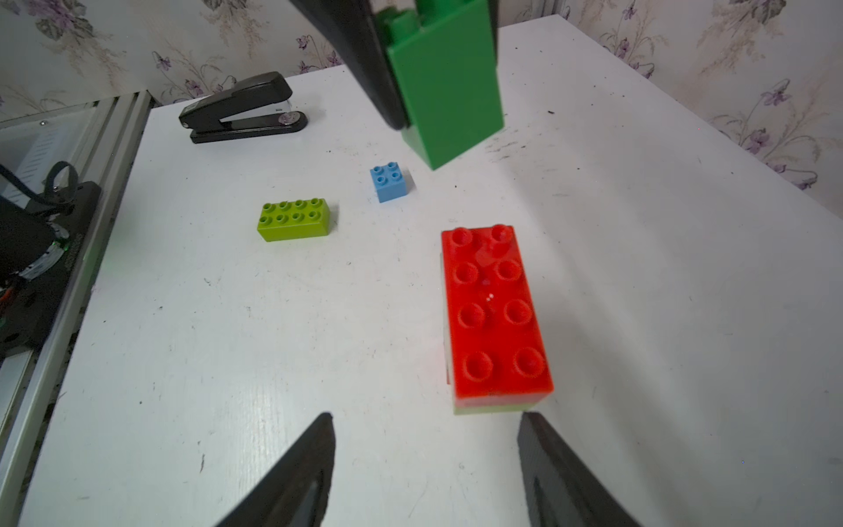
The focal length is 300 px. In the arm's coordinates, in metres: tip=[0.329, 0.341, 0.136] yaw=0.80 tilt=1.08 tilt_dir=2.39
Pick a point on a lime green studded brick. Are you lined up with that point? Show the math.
Lime green studded brick: pixel (300, 218)
Spot straight below the gripper: (434, 459)
Offset right in the image ≈ -0.128 m
Offset up in the image ≈ 0.185 m
Image right, in the arm's axes = (cos(yaw), sin(yaw)) = (cos(0.80), sin(0.80)) = (0.697, 0.717)
Image up, in the arm's axes = (-sin(yaw), cos(yaw)) = (-0.717, 0.697)
Move = offset right × image right + offset up × image up = -0.128 × (0.697, 0.717) + 0.185 × (-0.717, 0.697) = (-0.222, 0.037) m
Target = tip + move = (0.329, 0.341) + (-0.222, 0.037) = (0.107, 0.378) m
Length of the move = √((-0.222)² + 0.037²) = 0.225 m
Lined up (within 0.02 m)? 0.225 ≥ 0.02, so no
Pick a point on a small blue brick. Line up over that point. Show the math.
Small blue brick: pixel (387, 178)
Spot straight below the gripper: (434, 459)
Offset right in the image ≈ -0.046 m
Offset up in the image ≈ 0.238 m
Image right, in the arm's axes = (cos(yaw), sin(yaw)) = (cos(0.80), sin(0.80)) = (0.697, 0.717)
Image up, in the arm's axes = (-sin(yaw), cos(yaw)) = (-0.717, 0.697)
Move = offset right × image right + offset up × image up = -0.046 × (0.697, 0.717) + 0.238 × (-0.717, 0.697) = (-0.203, 0.133) m
Target = tip + move = (0.329, 0.341) + (-0.203, 0.133) = (0.126, 0.474) m
Length of the move = √((-0.203)² + 0.133²) = 0.243 m
Already lined up (within 0.02 m)? 0.243 ≥ 0.02, so no
